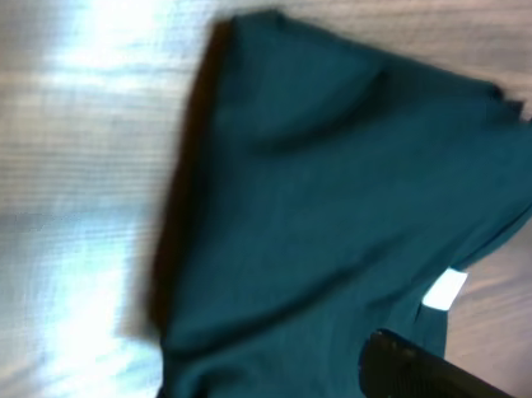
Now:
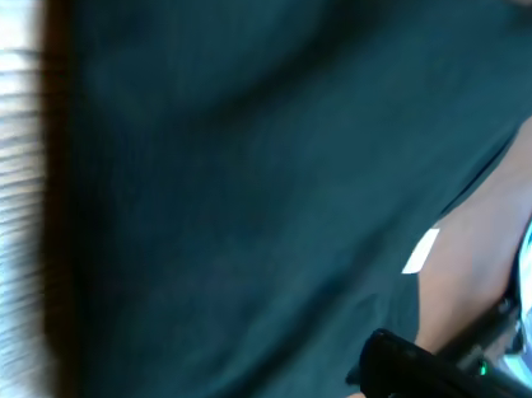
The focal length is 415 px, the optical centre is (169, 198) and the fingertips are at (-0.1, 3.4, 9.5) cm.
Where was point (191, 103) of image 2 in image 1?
[267, 143]
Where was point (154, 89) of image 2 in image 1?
[248, 131]
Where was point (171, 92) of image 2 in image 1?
[257, 134]
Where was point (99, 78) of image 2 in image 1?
[220, 120]
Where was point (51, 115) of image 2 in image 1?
[190, 134]
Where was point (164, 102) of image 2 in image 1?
[252, 139]
